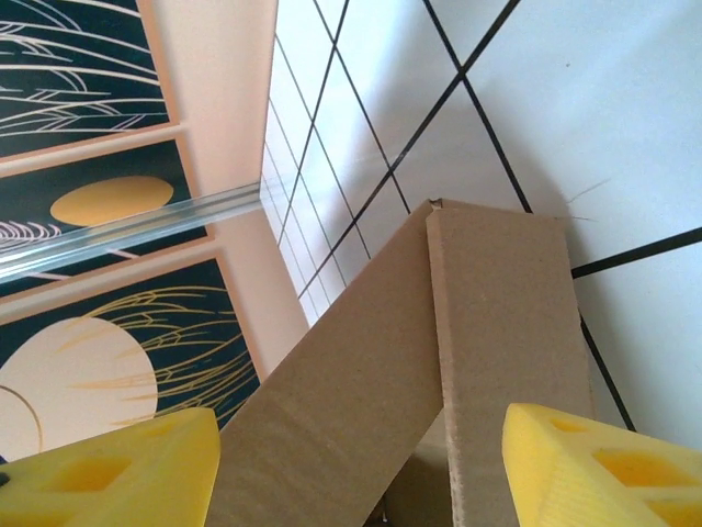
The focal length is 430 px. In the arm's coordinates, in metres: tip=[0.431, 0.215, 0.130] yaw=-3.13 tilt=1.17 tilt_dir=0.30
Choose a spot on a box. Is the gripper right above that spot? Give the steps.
Box: pixel (459, 321)
Where the gripper would land: right of the picture
Offset right in the picture ≈ -0.030 m
Offset up in the picture ≈ -0.020 m
Picture right, in the arm's axes = (cos(yaw), sin(yaw)) = (cos(-3.13), sin(-3.13)) = (-1.000, -0.012)
Picture up, in the arm's axes = (-sin(yaw), cos(yaw)) = (0.012, -1.000)
Move = offset right * picture right + offset up * picture up = -0.030 * (-1.000, -0.012) + (-0.020) * (0.012, -1.000) = (0.030, 0.020) m
New position = tip + move = (0.431, 0.215) + (0.030, 0.020) = (0.461, 0.235) m
Length of the move = sqrt(0.030^2 + 0.020^2) = 0.036 m
Lined up (within 0.02 m)? 0.036 >= 0.02, so no
